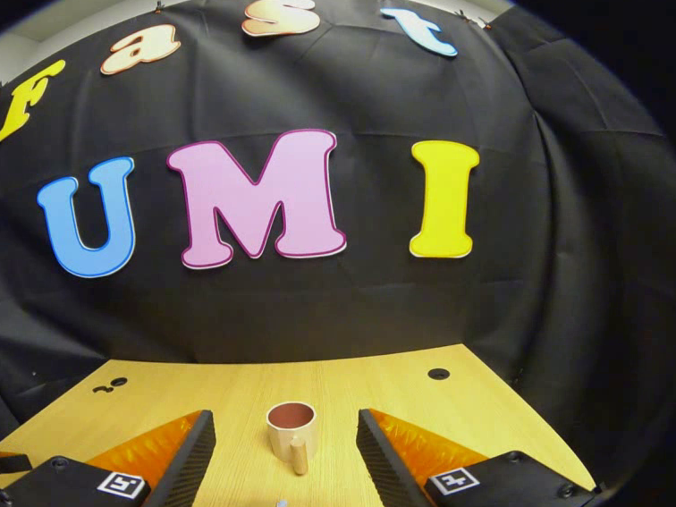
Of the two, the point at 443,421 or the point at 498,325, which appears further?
the point at 498,325

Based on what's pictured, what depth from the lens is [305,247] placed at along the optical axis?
61.4 cm

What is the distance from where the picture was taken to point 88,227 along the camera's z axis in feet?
1.650

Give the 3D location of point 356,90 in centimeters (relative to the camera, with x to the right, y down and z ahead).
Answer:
(6.4, -42.9, 57.0)

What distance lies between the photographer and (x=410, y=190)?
0.631m

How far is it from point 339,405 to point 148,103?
87.6cm

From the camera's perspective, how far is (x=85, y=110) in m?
0.446

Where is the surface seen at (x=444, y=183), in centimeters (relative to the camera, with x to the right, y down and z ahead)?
(25.9, -19.1, 63.9)

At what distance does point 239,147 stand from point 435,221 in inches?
18.57

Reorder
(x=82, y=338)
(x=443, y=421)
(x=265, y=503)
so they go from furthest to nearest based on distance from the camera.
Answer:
1. (x=82, y=338)
2. (x=443, y=421)
3. (x=265, y=503)

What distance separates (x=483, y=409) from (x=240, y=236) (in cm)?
64.0

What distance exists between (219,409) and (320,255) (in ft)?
1.438

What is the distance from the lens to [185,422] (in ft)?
0.343

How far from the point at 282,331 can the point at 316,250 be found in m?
0.238

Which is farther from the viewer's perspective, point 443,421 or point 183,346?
point 183,346

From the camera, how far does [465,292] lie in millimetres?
700

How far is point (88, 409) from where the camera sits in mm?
380

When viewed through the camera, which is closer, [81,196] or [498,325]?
[81,196]

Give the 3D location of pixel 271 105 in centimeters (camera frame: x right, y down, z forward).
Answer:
(-12.4, -37.4, 54.3)

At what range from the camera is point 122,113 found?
470 mm

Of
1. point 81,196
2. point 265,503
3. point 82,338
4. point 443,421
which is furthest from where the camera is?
point 82,338

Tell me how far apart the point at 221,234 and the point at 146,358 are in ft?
1.687

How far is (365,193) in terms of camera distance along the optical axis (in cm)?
61.6
